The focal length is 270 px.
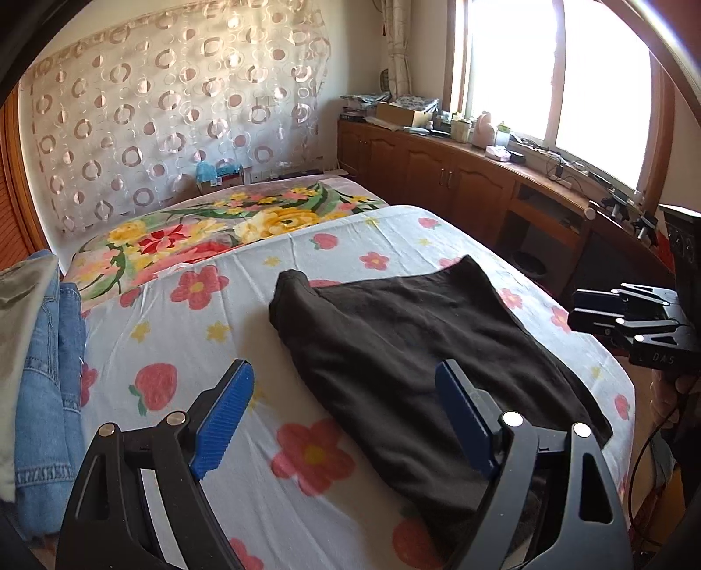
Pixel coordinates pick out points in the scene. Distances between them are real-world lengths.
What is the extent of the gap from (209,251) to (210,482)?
0.753 meters

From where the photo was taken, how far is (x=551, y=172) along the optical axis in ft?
3.112

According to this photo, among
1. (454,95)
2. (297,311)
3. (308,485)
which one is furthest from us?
(454,95)

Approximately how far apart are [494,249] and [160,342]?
1.331m

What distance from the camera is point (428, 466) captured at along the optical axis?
129mm

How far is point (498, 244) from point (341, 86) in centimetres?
151.9

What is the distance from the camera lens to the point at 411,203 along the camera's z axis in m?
1.496

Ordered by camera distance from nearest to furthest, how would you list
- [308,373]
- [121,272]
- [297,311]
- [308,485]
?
[308,485]
[308,373]
[297,311]
[121,272]

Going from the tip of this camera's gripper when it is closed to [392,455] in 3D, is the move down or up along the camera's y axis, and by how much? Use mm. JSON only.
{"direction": "down", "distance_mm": 56}

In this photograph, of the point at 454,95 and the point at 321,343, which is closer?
the point at 321,343

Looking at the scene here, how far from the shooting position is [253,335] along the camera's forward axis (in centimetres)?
20.9

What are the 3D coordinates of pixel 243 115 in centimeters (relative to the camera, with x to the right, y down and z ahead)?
(-63.8, -113.8, 135.8)

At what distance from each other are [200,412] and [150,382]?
14.6 cm

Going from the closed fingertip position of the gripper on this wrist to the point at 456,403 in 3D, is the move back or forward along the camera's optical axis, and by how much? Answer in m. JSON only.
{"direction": "back", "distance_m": 0.045}

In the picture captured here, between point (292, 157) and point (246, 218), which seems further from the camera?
point (292, 157)

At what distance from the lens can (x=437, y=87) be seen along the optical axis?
4.245ft

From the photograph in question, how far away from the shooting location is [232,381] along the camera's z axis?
0.299 ft

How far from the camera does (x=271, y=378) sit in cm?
18.2

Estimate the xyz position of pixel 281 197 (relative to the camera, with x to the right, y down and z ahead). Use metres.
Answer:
(-0.262, -0.403, 1.050)

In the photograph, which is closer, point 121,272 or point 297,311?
point 297,311

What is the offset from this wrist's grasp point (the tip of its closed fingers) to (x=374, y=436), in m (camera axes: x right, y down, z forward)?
(0.018, 0.049, 0.016)

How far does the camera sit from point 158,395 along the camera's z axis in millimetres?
160

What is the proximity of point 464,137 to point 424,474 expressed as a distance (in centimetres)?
162.7

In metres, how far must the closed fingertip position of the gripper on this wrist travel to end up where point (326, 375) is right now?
0.041

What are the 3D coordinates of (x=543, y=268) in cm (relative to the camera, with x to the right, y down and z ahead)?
(101.8, -14.0, 111.1)

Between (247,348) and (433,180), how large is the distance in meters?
1.381

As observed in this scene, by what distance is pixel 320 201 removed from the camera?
3.326ft
